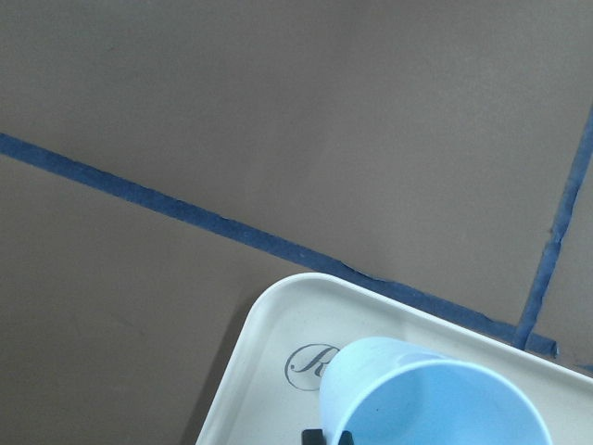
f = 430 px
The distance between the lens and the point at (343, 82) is 0.233m.
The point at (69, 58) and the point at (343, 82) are 0.141m apart.
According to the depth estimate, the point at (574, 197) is 0.249m from the camera.
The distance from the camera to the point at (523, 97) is 0.244m.
